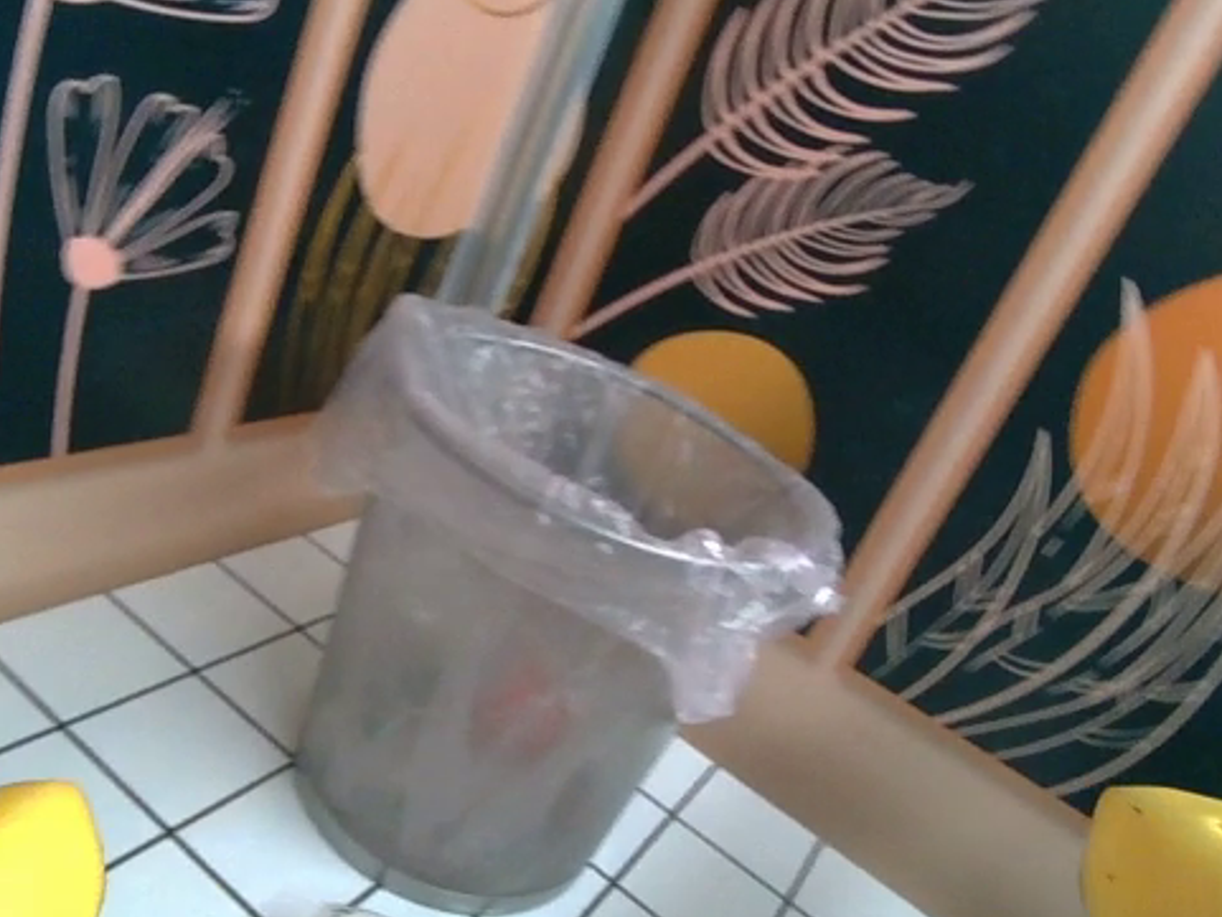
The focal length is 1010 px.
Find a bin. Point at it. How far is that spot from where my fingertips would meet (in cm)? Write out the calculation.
Where the fingertips would meet: pixel (592, 833), depth ≈ 9.4 cm
Bin: pixel (577, 557), depth ≈ 46.5 cm
Forward = object depth - fingertip depth = 46.5 - 9.4 = 37.1 cm
Right of the fingertips ≈ -0.1 cm
Down from the fingertips ≈ 0.7 cm
Distance = √(forward² + right² + down²) = √(37.1² + (-0.1)² + 0.7²) = 37.1 cm
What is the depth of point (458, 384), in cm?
62.1
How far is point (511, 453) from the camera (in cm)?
47.1
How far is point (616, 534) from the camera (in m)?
0.458
